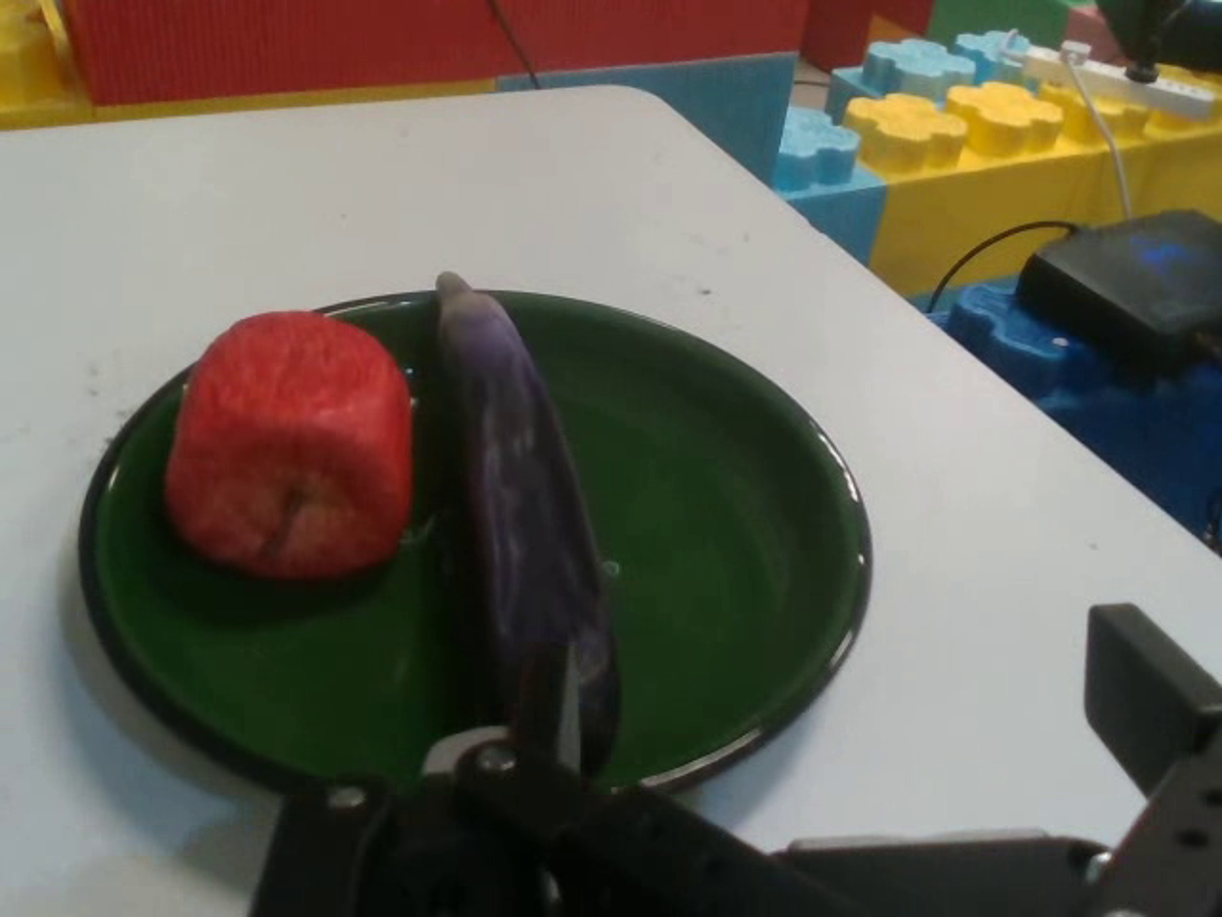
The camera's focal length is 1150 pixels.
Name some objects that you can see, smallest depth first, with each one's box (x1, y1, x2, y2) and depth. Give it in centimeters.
1. purple eggplant: [437, 273, 621, 774]; 29.9 cm
2. red apple: [166, 311, 411, 579]; 31.1 cm
3. green plate: [78, 292, 869, 789]; 37.1 cm
4. red toy block: [65, 0, 806, 105]; 79.6 cm
5. blue toy block: [934, 281, 1222, 535]; 97.6 cm
6. blue toy block: [498, 53, 796, 181]; 105.4 cm
7. blue toy block: [773, 107, 886, 264]; 118.2 cm
8. yellow toy block: [844, 94, 968, 178]; 122.7 cm
9. yellow toy block: [869, 153, 1121, 296]; 128.0 cm
10. yellow toy block: [947, 82, 1064, 159]; 129.5 cm
11. white power strip: [1004, 42, 1216, 120]; 138.4 cm
12. yellow toy block: [1041, 82, 1151, 145]; 138.5 cm
13. blue toy block: [827, 38, 976, 124]; 140.5 cm
14. blue toy block: [953, 31, 1031, 86]; 147.8 cm

